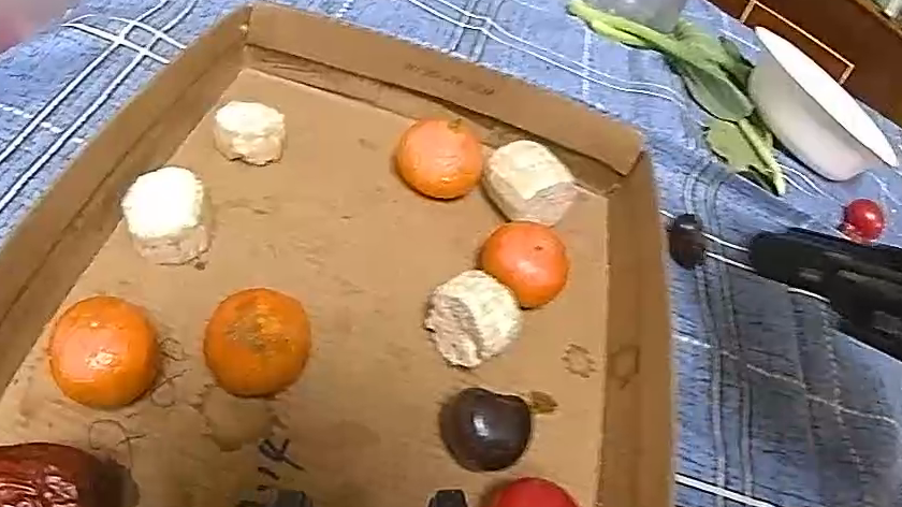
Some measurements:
[request] If some code reports x(the dark chestnut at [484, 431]) < x(the red date) for this photo, which way across the image, left or right, does its x-axis run?
[reply] left
[request] If this photo were rotated 90 degrees clockwise, would the red date end up below or above the dark chestnut?
[reply] above
